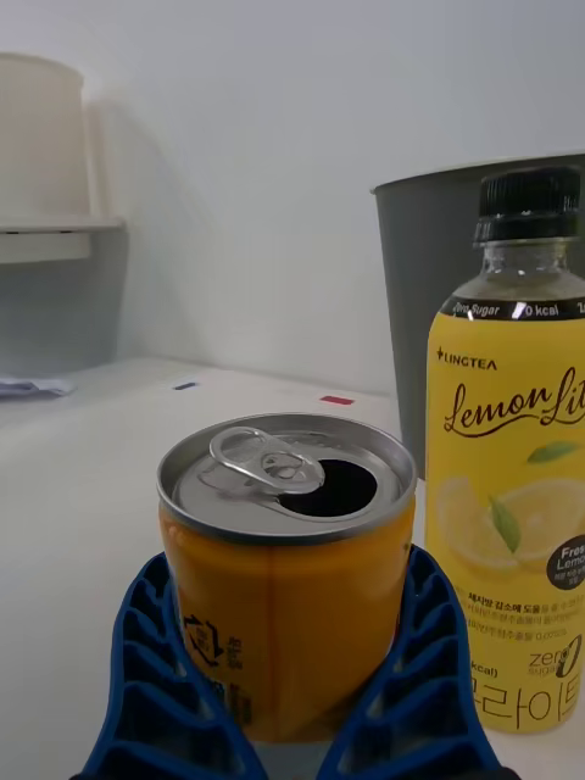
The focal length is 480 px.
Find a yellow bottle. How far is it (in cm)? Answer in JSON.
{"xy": [506, 418], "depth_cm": 15.0}
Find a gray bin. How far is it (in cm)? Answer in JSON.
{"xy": [427, 237], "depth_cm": 31.0}
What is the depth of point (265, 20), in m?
0.60
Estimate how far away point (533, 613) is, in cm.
16.6
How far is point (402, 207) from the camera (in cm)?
32.3
